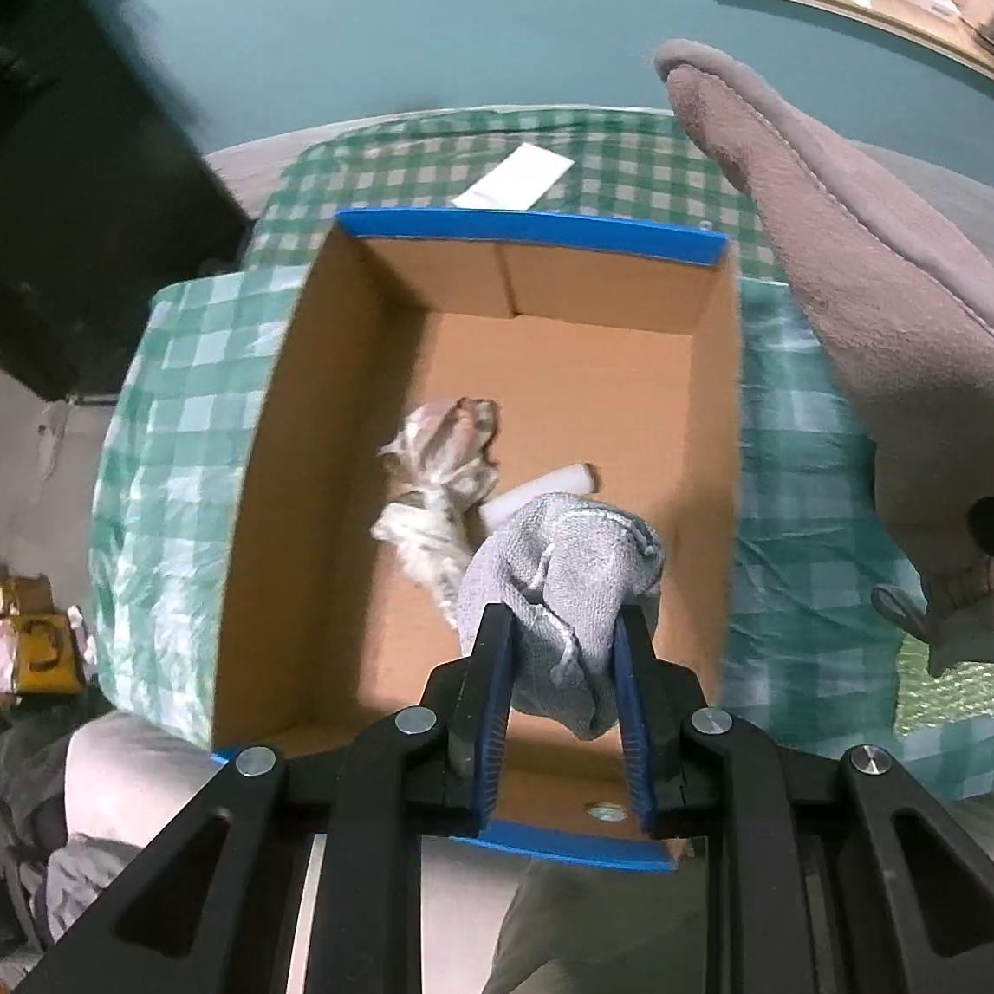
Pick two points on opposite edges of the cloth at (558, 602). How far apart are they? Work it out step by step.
Actual span: about 5.2 cm
Endpoints: (514, 709), (600, 503)
Span in the image = sqrt((600 - 514)^2 + (709 - 503)^2) = 223 px
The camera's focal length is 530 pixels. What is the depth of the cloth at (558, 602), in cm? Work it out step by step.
Depth = focal length * actual span / span in the image = 530 * 5.2 / 223 = 12.4 cm
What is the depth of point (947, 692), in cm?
27.1
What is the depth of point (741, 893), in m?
0.04
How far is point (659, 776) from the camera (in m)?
0.07
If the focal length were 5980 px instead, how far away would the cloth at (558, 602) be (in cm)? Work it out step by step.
Depth = focal length * actual span / span in the image = 5980 * 5.2 / 223 = 139.4 cm
